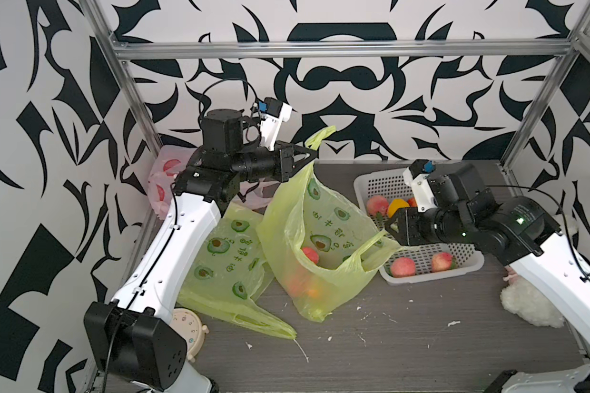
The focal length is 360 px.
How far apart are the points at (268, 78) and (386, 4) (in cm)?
36.6
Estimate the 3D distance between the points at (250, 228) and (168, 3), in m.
0.601
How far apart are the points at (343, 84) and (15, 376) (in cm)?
98.3
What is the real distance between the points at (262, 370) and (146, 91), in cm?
83.0
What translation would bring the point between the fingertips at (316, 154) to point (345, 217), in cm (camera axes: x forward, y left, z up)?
5.1, -6.1, -12.8
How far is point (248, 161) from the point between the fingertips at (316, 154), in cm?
15.1
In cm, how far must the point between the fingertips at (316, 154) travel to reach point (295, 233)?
16.8
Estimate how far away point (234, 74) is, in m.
1.027
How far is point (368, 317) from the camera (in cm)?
89.3
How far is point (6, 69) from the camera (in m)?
0.639
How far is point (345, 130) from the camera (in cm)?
116.5
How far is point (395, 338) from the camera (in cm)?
86.6
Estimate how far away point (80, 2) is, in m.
0.838
